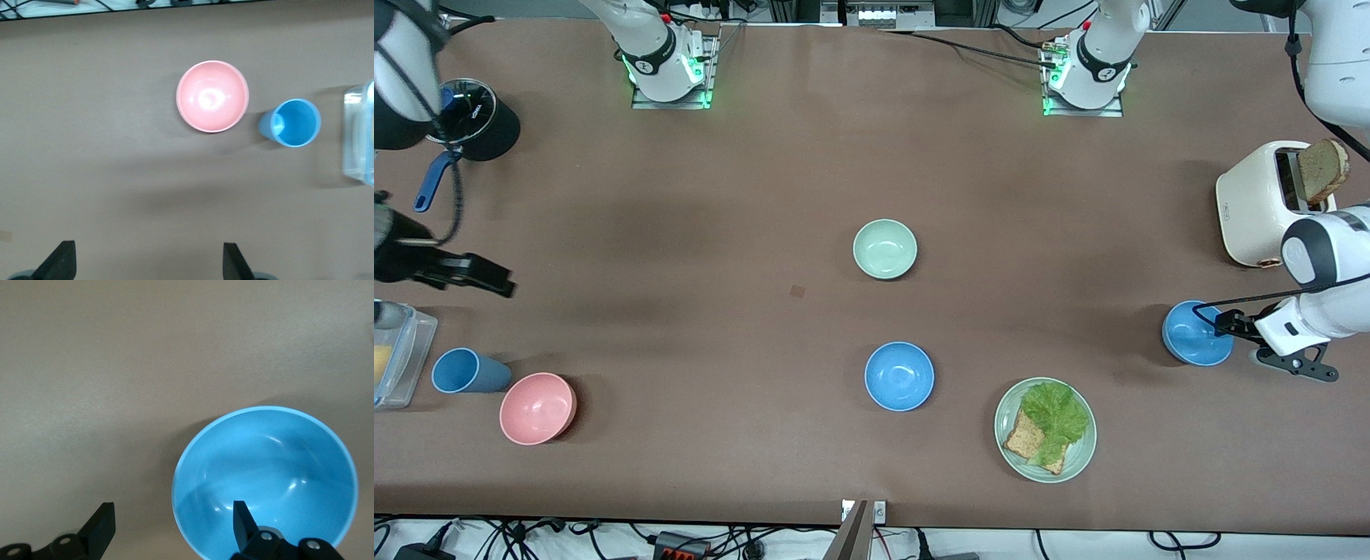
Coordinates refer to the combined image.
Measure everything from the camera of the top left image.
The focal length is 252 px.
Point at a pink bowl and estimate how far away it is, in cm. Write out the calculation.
Position in the image: (212, 97)
Edges: (175, 96), (249, 96)
Apparent span = 249 - 175 = 74 px
Real span ≈ 14.2 cm
Depth = focal length × real span / apparent span = 252 × 14.2 / 74 = 48.4 cm
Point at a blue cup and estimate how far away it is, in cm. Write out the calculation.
Position in the image: (295, 122)
Edges: (279, 105), (303, 145)
Apparent span = √((303 - 279)² + (145 - 105)²) = 47 px
Real span ≈ 9.0 cm
Depth = focal length × real span / apparent span = 252 × 9.0 / 47 = 48.3 cm
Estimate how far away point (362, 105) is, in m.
0.48
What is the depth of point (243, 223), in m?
0.56
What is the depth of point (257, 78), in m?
0.53
